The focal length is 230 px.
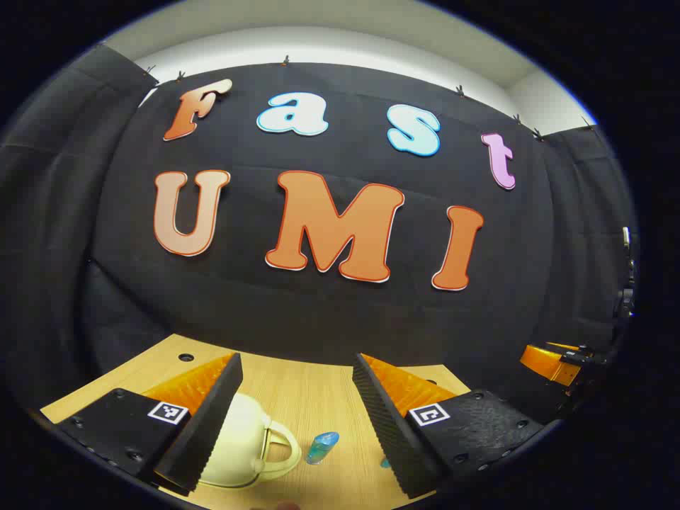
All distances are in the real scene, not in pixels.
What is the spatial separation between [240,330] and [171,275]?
0.232 metres

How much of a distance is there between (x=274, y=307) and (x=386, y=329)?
10.67 inches

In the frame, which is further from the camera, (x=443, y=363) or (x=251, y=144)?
(x=443, y=363)

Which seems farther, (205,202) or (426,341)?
(426,341)

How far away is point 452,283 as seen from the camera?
49.9cm

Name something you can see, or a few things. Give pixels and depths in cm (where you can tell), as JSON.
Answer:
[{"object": "wooden counter", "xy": [307, 397], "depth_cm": 38.6}, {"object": "blue bottle", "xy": [321, 448]}]

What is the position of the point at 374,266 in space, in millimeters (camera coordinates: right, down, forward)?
(72, 27, 467)

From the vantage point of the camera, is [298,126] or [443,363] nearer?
[298,126]

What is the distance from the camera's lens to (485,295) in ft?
1.708

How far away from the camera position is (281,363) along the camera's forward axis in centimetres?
49.5

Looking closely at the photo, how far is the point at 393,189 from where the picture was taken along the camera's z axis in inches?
17.37

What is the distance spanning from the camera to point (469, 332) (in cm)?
54.3

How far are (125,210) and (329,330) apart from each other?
25.49 inches

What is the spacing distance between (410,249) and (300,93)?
0.466 meters

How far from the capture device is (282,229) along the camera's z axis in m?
0.433

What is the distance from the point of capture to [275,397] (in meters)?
0.364

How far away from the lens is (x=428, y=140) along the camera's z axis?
42.6 cm

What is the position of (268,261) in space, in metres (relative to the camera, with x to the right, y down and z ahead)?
(-0.146, 0.014, 0.444)
